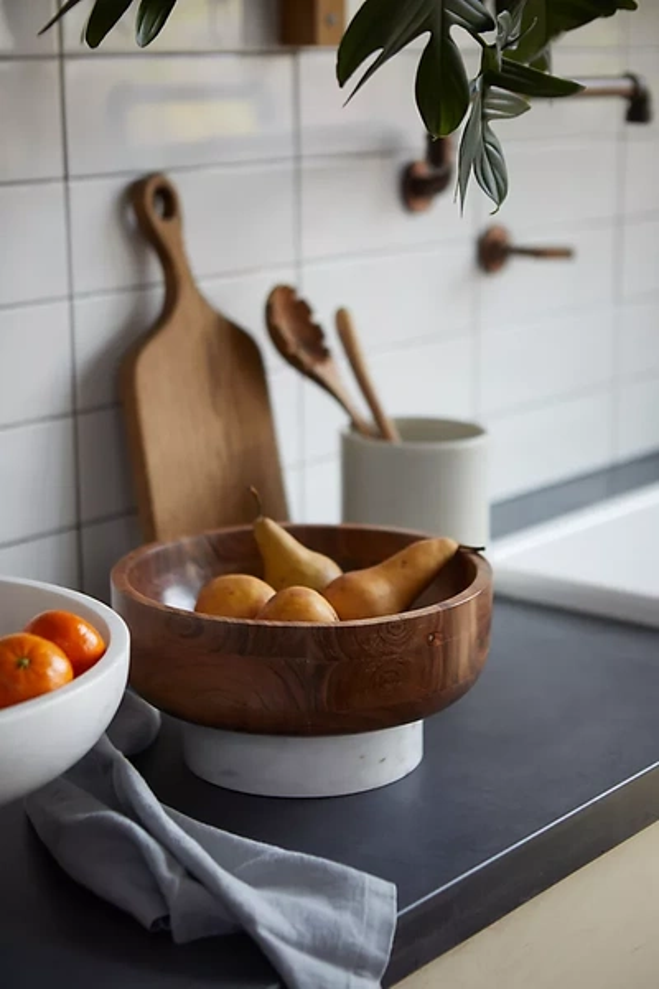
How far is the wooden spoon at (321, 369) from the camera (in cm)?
187.9
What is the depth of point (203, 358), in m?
1.823
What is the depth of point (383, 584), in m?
1.516
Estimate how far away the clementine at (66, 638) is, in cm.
133.2
